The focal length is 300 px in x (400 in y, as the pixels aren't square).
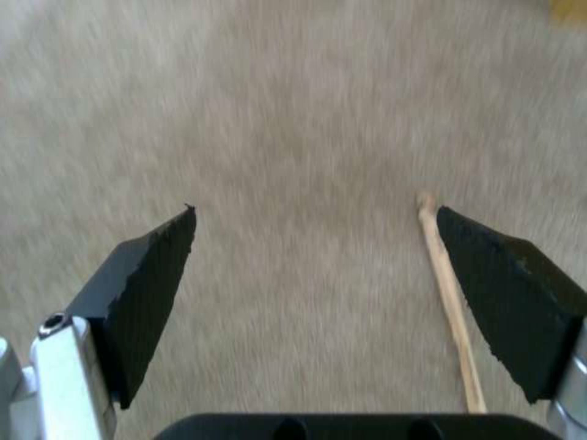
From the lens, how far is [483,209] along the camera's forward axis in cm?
33.5

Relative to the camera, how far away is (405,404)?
0.269 metres

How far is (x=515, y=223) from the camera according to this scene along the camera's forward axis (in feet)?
1.088
